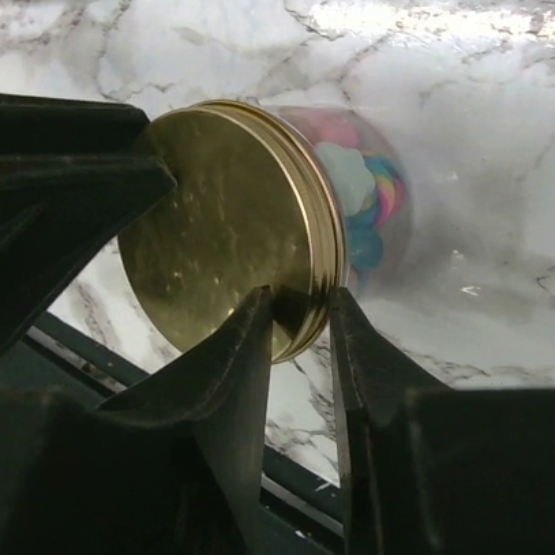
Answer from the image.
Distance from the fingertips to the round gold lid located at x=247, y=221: 1.1 inches.
